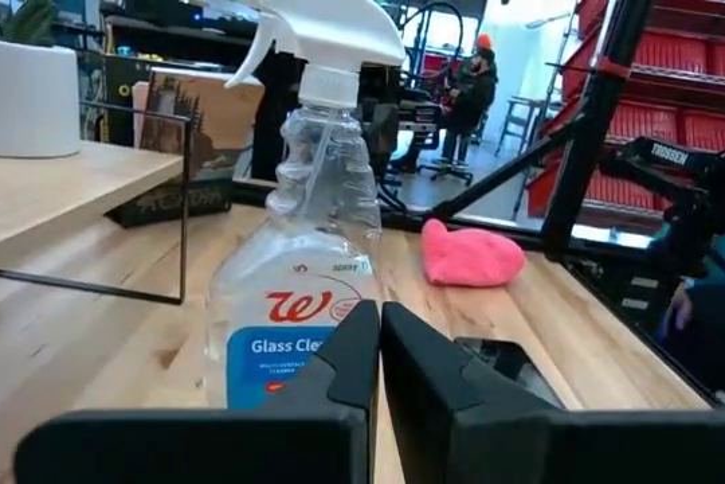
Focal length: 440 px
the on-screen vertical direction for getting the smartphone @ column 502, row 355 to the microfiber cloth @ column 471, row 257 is up
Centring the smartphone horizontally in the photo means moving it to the left.
